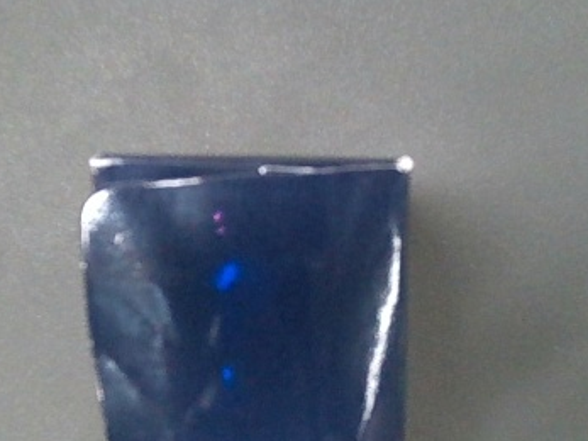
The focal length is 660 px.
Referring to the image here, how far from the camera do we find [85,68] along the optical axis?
0.519 feet

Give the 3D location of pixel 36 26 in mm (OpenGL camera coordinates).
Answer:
(-59, 44, -158)

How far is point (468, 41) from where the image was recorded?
150mm

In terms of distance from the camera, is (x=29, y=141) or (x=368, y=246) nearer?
(x=368, y=246)

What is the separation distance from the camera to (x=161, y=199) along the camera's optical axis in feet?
0.33

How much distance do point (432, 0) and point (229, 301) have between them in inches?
3.48

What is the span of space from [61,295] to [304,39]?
0.274ft

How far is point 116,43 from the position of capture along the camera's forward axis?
157mm

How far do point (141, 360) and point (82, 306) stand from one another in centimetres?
6.5

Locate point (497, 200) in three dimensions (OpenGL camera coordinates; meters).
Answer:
(0.047, 0.004, -0.151)

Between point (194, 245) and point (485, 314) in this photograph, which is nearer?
point (194, 245)

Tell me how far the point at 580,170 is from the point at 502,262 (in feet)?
0.09

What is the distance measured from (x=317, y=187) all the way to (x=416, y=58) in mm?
66

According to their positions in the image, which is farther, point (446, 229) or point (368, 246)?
point (446, 229)

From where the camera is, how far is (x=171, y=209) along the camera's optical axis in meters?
0.10

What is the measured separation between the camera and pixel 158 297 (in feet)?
0.33

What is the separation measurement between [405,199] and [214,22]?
7.8cm

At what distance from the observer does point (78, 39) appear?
0.16m

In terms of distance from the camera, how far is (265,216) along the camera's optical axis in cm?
9.9

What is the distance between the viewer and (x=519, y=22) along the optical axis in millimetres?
148

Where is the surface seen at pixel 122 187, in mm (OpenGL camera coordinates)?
(-26, 5, -101)
